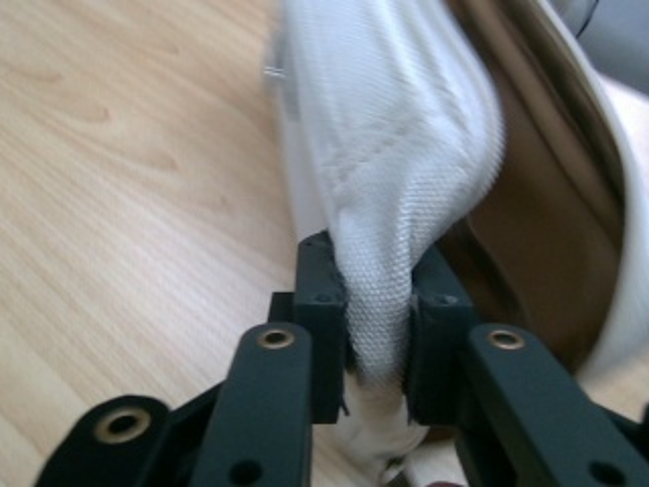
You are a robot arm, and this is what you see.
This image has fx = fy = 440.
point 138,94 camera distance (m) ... 0.240
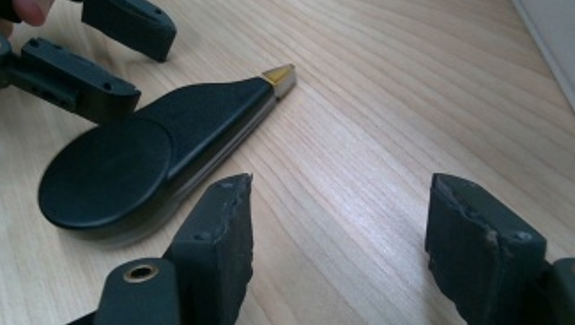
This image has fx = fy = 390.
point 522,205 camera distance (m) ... 0.112
